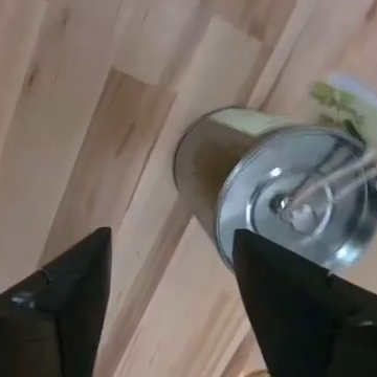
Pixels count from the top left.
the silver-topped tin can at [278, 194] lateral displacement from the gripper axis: 4.6 centimeters to the right
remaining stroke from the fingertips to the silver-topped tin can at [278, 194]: 3.6 centimeters
